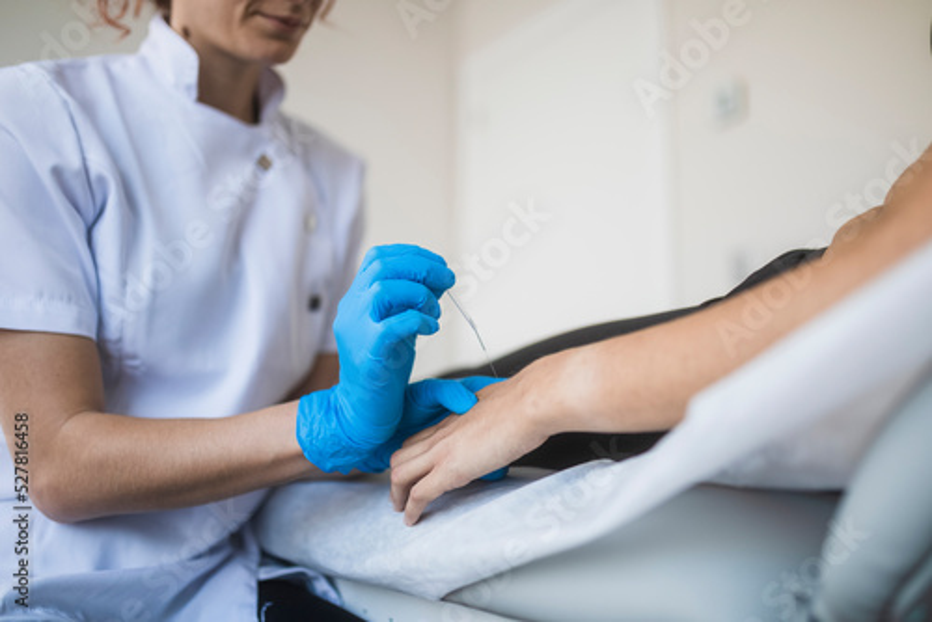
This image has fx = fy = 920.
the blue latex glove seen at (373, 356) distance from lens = 23 inches.
